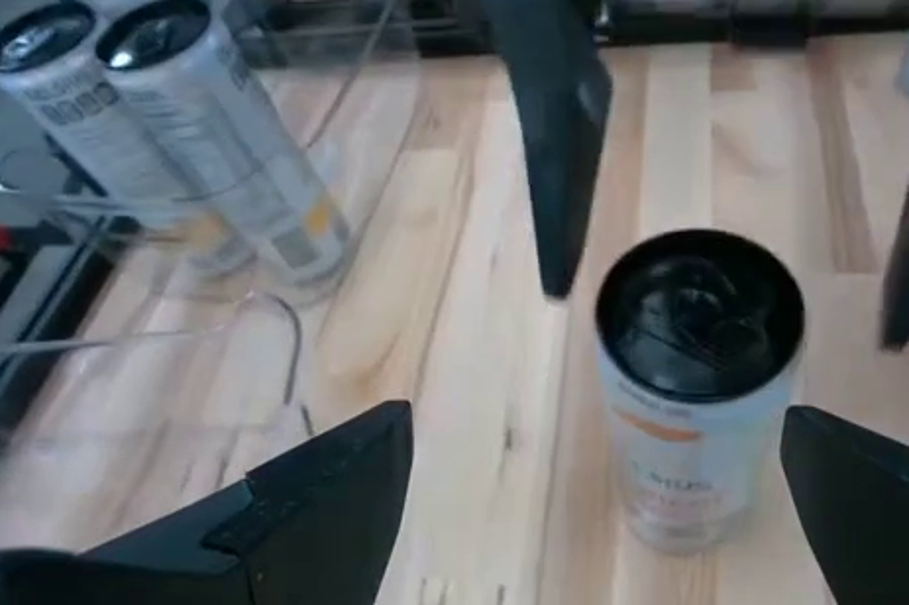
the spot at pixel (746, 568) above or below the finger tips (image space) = below
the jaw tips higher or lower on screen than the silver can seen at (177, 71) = lower
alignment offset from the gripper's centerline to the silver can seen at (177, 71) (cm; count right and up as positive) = -17.2, 6.5
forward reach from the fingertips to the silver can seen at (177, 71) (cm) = 20.2
